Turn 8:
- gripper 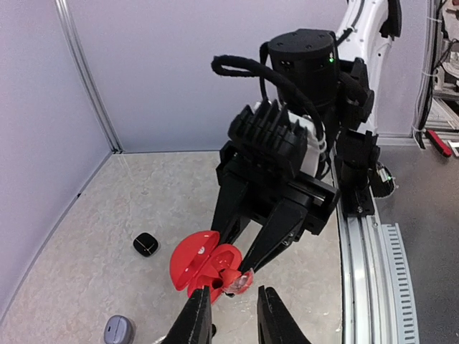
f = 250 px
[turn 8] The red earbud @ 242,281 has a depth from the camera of 14.4 centimetres.
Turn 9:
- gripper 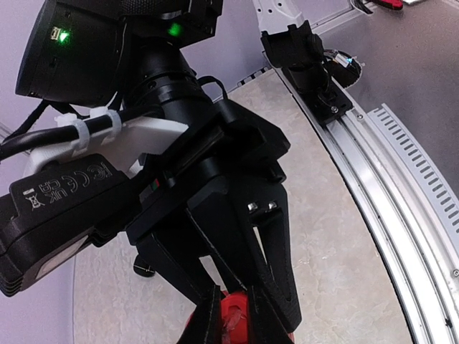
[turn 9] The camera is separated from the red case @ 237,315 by 9.2 centimetres.
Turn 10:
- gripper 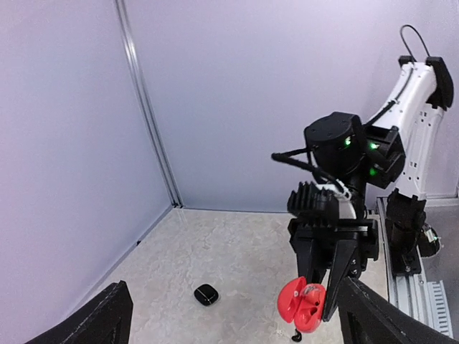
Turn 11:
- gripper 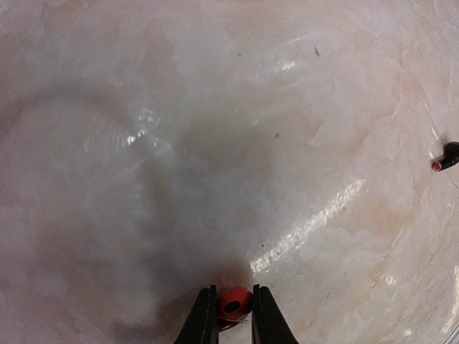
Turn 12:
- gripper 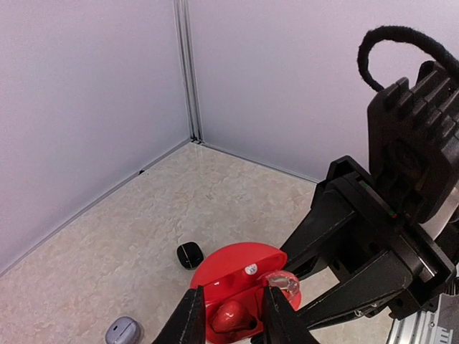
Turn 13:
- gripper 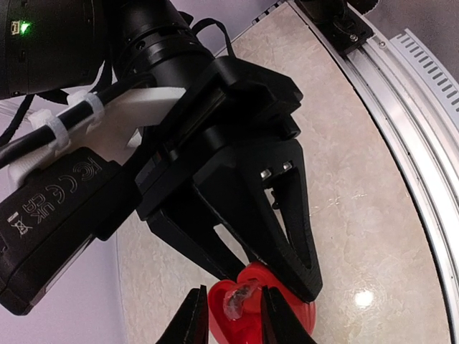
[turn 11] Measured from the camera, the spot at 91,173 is 8.7 centimetres away.
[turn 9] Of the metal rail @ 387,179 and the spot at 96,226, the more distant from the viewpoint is the metal rail @ 387,179.
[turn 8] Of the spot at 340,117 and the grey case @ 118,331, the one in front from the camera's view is the spot at 340,117.
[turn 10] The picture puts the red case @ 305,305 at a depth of 20.0 centimetres.
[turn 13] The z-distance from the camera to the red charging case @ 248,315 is 9.9 centimetres.
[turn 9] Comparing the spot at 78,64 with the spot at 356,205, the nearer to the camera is the spot at 78,64.
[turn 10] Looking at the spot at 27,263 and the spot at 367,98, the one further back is the spot at 367,98.
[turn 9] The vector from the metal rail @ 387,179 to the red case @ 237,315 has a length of 30.5 centimetres.
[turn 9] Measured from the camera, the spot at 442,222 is 23.6 centimetres away.
